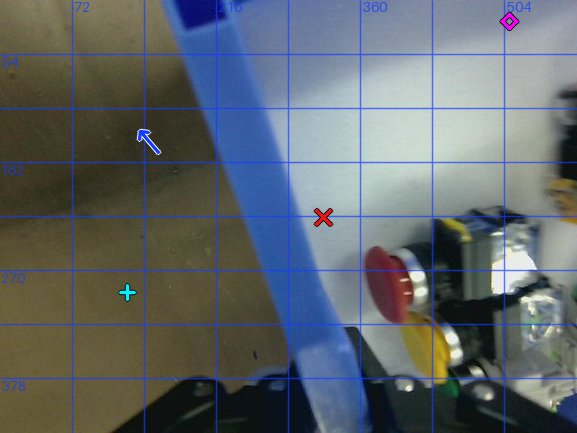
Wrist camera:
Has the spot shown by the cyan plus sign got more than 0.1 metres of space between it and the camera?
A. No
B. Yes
B. Yes
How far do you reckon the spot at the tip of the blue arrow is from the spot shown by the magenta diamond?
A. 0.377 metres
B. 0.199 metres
B. 0.199 metres
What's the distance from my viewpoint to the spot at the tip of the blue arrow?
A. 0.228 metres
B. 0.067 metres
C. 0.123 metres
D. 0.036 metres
A. 0.228 metres
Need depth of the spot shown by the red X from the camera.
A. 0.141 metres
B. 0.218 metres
B. 0.218 metres
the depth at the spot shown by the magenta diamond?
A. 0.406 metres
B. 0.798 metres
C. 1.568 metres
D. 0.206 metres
D. 0.206 metres
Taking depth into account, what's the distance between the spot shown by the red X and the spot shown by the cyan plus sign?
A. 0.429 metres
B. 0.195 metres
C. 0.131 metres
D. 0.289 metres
C. 0.131 metres
